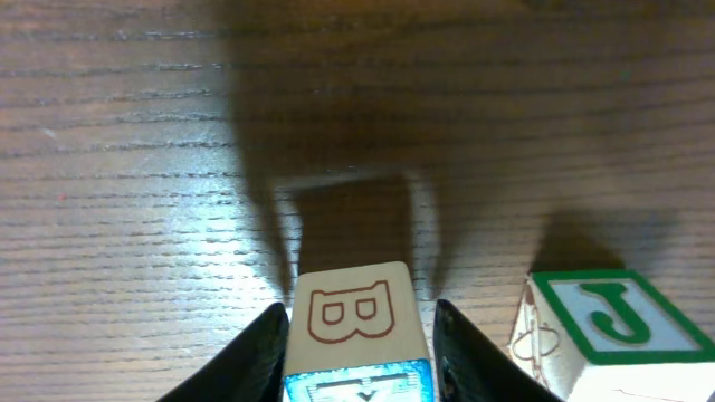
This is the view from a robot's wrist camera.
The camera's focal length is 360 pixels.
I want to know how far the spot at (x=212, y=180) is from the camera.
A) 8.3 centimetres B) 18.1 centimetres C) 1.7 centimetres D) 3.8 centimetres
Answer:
A
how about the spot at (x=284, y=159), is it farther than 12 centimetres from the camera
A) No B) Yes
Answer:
A
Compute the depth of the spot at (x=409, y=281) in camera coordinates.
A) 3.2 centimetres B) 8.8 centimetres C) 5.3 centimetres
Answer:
B
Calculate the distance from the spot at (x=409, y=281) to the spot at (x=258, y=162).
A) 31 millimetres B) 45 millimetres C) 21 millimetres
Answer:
B
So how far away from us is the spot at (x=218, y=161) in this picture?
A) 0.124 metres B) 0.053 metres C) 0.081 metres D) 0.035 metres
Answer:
C
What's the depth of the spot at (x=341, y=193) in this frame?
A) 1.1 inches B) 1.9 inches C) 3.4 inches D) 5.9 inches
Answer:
C
